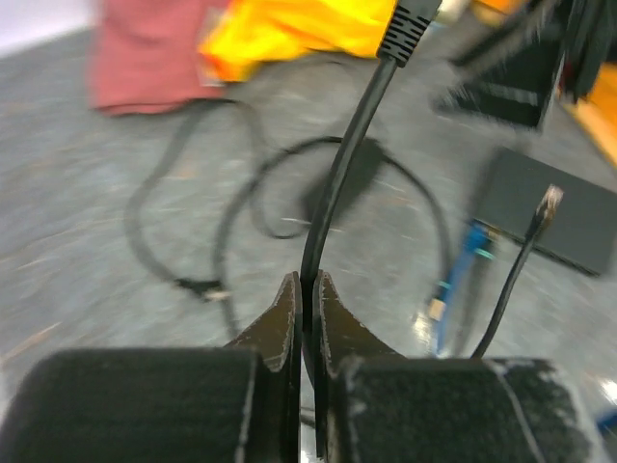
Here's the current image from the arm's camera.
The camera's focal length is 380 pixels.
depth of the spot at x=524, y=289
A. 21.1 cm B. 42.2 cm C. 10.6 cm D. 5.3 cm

B. 42.2 cm

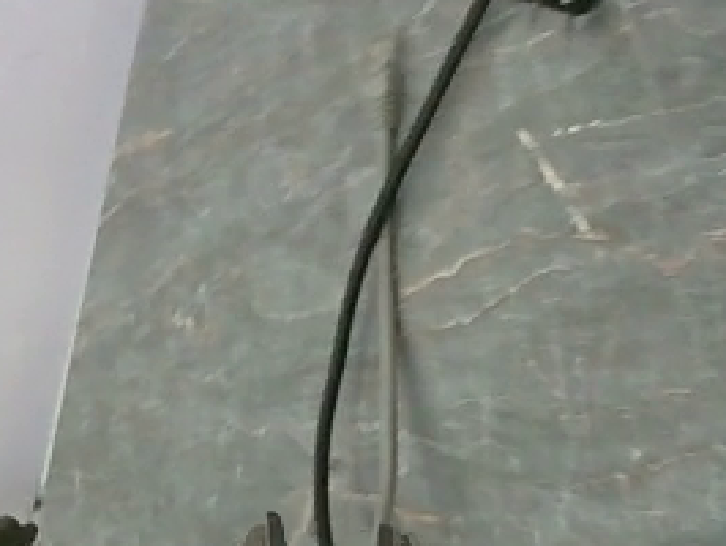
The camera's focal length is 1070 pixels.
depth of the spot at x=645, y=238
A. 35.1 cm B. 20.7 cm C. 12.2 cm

A. 35.1 cm

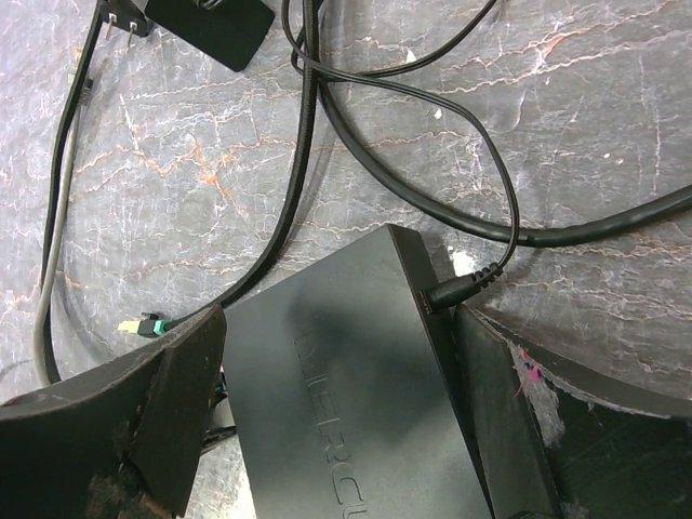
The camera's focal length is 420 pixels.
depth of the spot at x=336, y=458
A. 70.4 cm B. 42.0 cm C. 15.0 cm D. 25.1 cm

C. 15.0 cm

